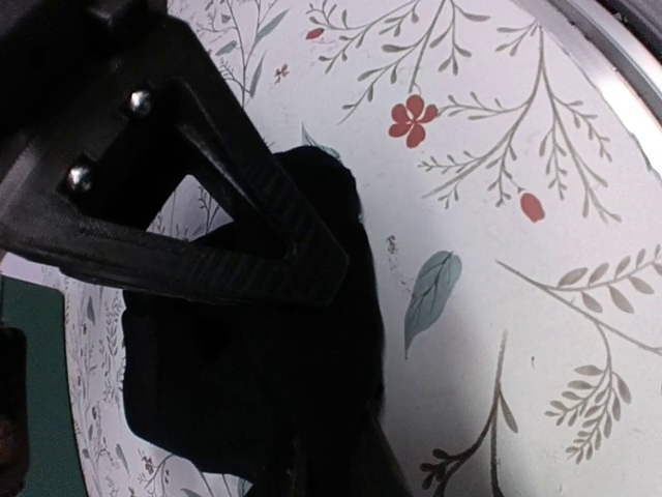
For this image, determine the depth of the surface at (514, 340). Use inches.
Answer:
approximately 3.1 inches
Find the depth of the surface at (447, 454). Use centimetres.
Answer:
approximately 8.2 centimetres
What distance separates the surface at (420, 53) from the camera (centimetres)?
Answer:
approximately 11.3 centimetres
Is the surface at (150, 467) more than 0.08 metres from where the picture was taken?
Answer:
yep
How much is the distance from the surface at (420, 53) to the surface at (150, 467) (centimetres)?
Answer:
approximately 25.5 centimetres
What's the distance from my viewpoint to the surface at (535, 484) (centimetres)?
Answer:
approximately 6.6 centimetres
